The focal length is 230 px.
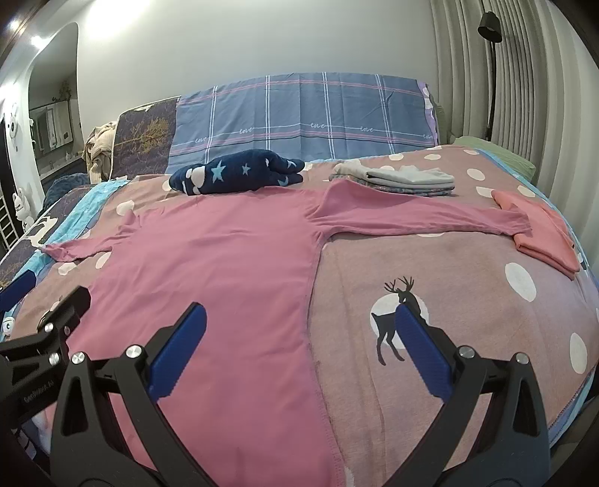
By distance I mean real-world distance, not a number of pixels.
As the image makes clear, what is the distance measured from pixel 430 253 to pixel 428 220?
0.084 meters

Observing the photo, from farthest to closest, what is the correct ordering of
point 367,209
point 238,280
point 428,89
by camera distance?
point 428,89 → point 367,209 → point 238,280

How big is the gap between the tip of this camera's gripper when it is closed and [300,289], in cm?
13.1

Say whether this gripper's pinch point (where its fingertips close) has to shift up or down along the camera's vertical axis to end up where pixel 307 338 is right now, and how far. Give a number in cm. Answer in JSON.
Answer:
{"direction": "down", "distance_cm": 5.9}

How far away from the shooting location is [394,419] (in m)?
0.128

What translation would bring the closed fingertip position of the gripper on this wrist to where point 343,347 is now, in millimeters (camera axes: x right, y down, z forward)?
(39, 65, 65)

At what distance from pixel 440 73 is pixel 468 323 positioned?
1704 millimetres

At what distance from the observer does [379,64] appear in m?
1.080

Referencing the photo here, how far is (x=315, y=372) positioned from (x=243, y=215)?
31.9 cm

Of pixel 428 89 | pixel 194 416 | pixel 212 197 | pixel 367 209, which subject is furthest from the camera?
pixel 428 89

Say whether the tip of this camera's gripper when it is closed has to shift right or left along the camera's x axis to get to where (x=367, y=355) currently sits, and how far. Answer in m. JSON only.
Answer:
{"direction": "right", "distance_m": 0.061}

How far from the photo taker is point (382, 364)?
17.4 centimetres

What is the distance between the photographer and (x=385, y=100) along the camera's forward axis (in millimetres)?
1030

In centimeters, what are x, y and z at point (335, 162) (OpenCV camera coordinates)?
(14.7, -31.2, 91.2)

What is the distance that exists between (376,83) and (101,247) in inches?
55.31

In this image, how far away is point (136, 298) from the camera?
251 millimetres

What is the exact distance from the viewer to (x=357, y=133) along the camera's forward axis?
1.035 metres

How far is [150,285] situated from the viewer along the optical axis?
273 millimetres

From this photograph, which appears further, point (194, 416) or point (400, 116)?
point (400, 116)

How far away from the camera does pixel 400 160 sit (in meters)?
0.809

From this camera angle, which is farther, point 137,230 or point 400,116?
point 400,116

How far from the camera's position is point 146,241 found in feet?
1.252

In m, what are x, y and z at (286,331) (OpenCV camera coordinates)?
(-0.012, 0.091, 0.211)

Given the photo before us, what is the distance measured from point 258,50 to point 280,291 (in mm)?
1410

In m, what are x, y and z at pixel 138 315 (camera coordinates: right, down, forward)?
(-0.203, 0.099, 0.226)

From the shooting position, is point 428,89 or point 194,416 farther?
point 428,89

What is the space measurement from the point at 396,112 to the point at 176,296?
1.273 m
